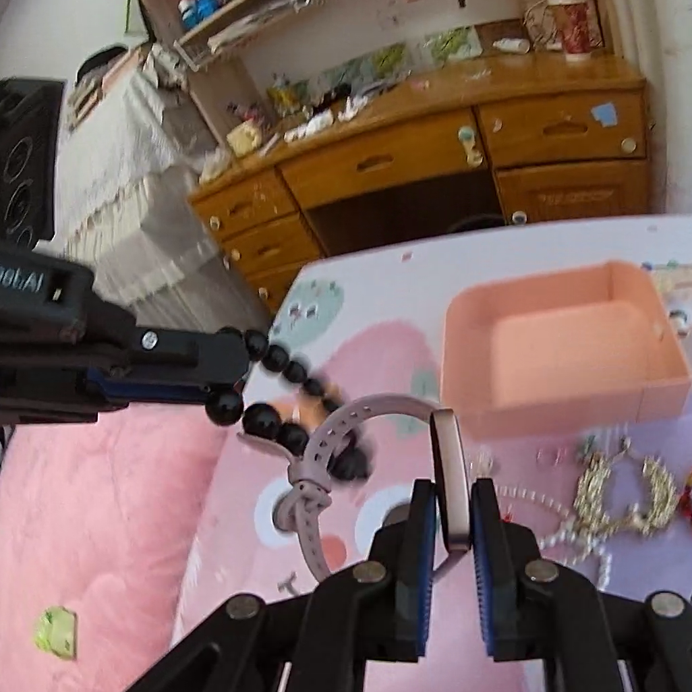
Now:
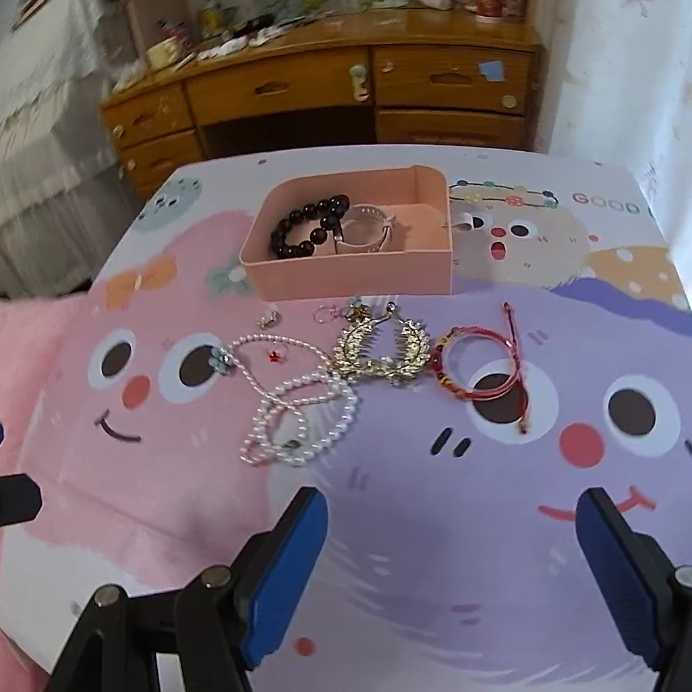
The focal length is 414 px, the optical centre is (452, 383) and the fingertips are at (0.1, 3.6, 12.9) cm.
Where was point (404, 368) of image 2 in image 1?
[657, 518]
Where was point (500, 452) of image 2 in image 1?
out of view
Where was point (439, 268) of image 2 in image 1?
[678, 397]
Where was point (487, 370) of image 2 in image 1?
out of view
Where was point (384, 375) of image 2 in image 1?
[638, 528]
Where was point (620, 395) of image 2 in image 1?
out of view
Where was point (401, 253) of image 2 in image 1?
[640, 387]
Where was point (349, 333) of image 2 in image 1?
[587, 481]
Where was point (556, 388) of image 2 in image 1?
out of view
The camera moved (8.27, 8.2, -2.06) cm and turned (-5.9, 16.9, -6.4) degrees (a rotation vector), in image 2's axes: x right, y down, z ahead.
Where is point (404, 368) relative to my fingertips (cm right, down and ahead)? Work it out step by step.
In image 1: (657, 518)
Lens distortion: too large to triangulate
Estimated depth: about 29.1 cm
Right of the camera = (x - centre x) * depth / focal length = (404 - 452) * 29.1 / 414 = -3.4 cm
Down from the camera = (y - centre y) * depth / focal length = (368 - 383) * 29.1 / 414 = -1.1 cm
From the fingertips = (right, down, depth) - fingertips = (-3.4, -1.1, 29.1) - (0.1, 3.6, 12.9) = (-3.5, -4.7, 16.2) cm
Between the fingers? no
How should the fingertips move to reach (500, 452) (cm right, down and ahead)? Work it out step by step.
In image 1: out of view, so can't triangulate
Estimated depth: about 27.0 cm
Right of the camera = (x - centre x) * depth / focal length = (500 - 452) * 27.0 / 414 = 3.1 cm
Down from the camera = (y - centre y) * depth / focal length = (452 - 383) * 27.0 / 414 = 4.5 cm
From the fingertips = (right, down, depth) - fingertips = (3.1, 4.5, 27.0) - (0.1, 3.6, 12.9) = (3.0, 0.9, 14.1) cm
Between the fingers? no
